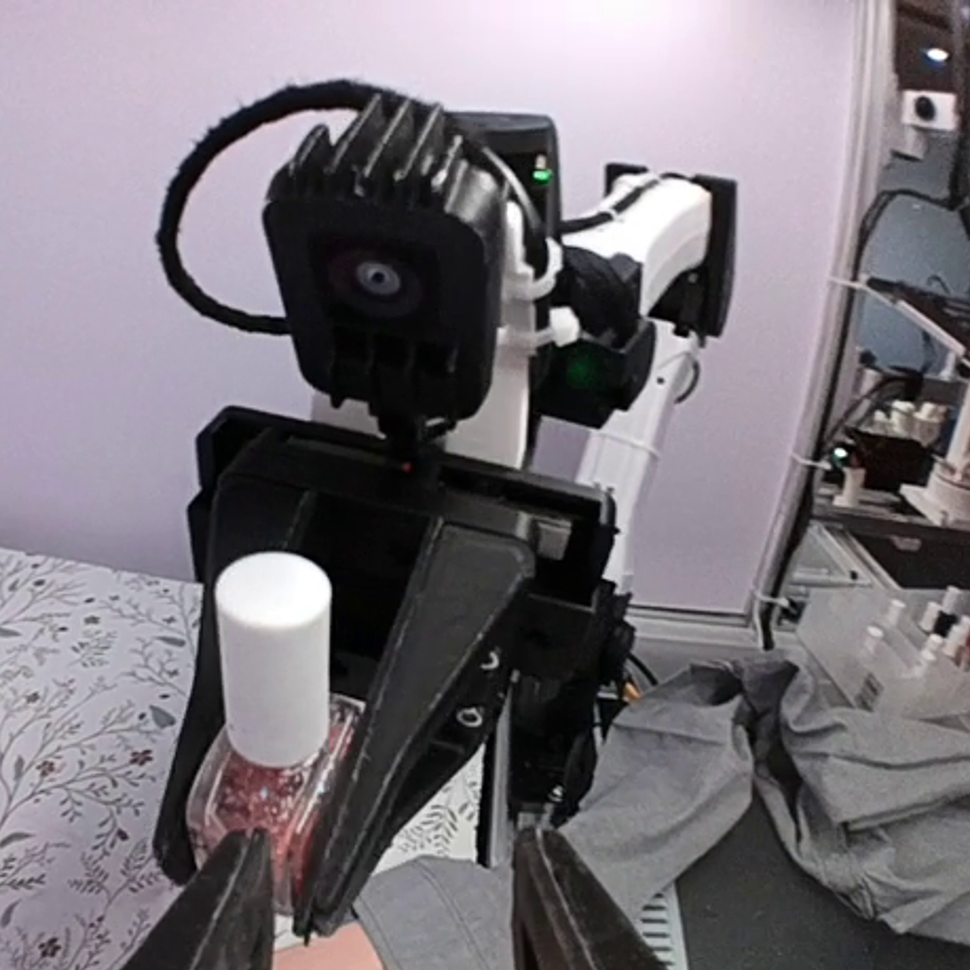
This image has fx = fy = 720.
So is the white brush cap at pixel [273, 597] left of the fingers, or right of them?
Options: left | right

left

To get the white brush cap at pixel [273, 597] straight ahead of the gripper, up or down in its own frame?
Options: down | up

up

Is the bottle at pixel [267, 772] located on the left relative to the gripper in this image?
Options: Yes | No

Yes

